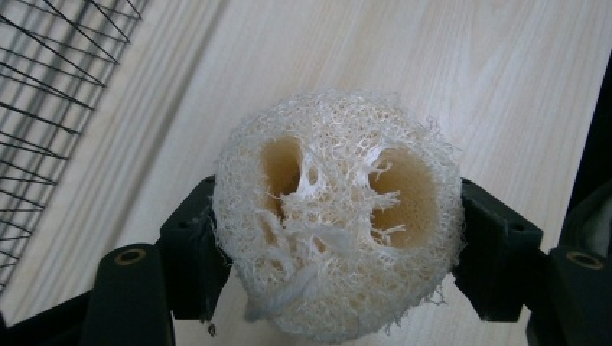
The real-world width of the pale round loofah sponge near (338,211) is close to 62 mm.
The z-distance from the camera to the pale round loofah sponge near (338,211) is 74 mm.
